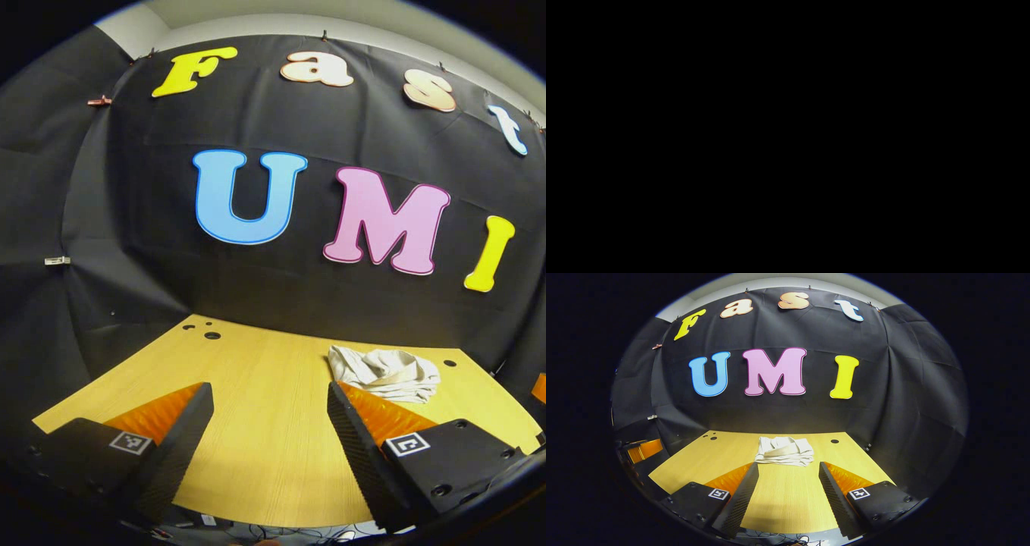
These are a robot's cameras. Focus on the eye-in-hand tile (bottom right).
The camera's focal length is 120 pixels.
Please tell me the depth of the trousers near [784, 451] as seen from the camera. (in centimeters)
56.0
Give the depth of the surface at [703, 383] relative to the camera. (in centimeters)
63.9
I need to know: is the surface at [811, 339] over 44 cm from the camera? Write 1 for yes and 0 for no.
1
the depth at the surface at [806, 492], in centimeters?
36.3
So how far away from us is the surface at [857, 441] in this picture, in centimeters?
86.1
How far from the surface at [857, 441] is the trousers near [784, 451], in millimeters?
667
